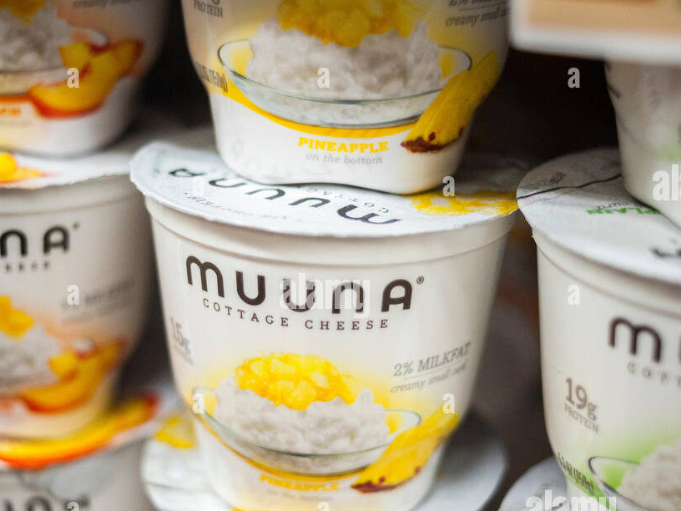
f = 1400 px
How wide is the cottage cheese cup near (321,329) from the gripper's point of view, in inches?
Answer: Approximately 4in
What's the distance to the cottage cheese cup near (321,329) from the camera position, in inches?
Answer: Approximately 13in
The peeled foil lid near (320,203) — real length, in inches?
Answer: Approximately 4in
